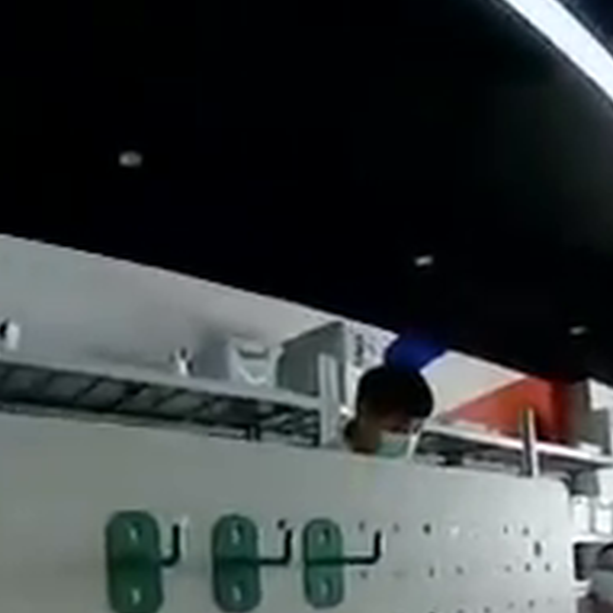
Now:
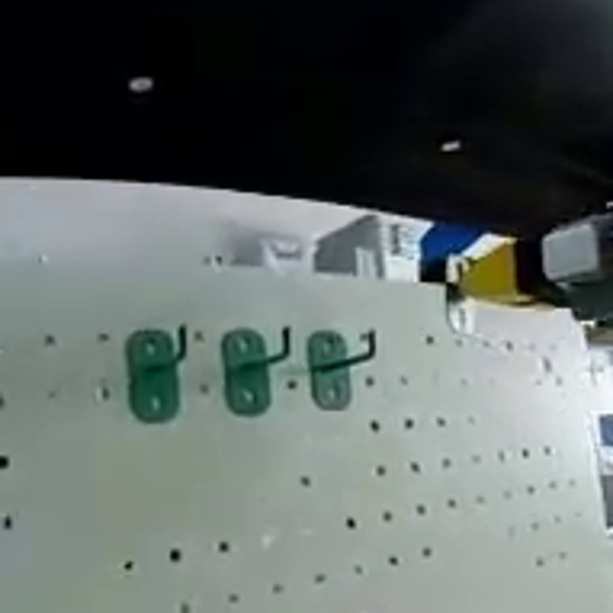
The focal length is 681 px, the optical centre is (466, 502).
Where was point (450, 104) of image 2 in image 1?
[429, 217]
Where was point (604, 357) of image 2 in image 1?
[555, 484]
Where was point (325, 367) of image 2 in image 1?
[319, 561]
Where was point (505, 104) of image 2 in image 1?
[482, 222]
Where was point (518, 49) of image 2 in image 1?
[502, 169]
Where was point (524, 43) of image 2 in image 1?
[509, 163]
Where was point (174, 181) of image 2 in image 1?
[149, 262]
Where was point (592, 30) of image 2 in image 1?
[576, 155]
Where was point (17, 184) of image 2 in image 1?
out of view
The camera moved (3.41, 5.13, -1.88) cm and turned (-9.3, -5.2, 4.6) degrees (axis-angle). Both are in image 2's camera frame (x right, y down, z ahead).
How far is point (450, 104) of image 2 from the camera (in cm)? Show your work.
Same point in image 1: (429, 217)
Lens distortion: too large to triangulate
Depth: about 286.3 cm
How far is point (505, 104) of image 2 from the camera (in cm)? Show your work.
Same point in image 1: (482, 222)
Lens distortion: too large to triangulate
Depth: about 296.5 cm
